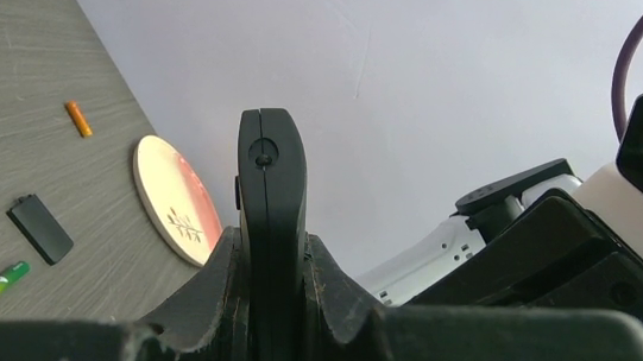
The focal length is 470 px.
Report the longest visible dimension of the dark grey battery at (30, 214).
Answer:
Around 5.9 cm.
